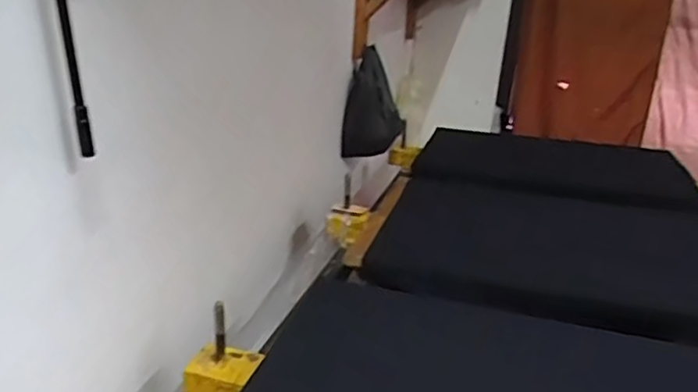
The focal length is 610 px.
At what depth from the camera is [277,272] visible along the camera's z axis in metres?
1.234

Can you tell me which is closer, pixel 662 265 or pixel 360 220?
pixel 360 220

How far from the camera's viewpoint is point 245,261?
118.8cm

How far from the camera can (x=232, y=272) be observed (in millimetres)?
1179

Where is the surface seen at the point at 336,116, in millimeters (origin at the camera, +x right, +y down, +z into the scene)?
(-27, -177, 1365)

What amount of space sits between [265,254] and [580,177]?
0.680m

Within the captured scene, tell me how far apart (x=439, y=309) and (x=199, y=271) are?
0.527 meters

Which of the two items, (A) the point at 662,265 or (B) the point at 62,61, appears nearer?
(B) the point at 62,61

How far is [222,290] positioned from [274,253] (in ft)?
0.404

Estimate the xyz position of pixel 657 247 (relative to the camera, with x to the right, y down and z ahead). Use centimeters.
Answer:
(61.6, 10.2, 122.5)

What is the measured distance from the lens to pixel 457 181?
132.0cm

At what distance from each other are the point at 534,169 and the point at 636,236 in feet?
0.795

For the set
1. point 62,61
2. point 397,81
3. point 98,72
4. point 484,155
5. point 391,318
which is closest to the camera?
point 62,61

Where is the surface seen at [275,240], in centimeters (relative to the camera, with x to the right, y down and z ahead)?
(-14.5, 8.9, 121.2)

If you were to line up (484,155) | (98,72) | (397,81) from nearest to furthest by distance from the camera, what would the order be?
1. (98,72)
2. (484,155)
3. (397,81)

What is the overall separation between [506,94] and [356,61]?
0.714 m

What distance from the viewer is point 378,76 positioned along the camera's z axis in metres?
1.378

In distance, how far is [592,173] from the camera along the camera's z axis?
51.41 inches

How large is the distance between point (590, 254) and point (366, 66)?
2.081ft

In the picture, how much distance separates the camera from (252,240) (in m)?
1.182

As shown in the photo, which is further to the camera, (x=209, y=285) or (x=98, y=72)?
(x=209, y=285)

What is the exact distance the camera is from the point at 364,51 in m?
1.381

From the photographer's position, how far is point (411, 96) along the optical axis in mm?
1885
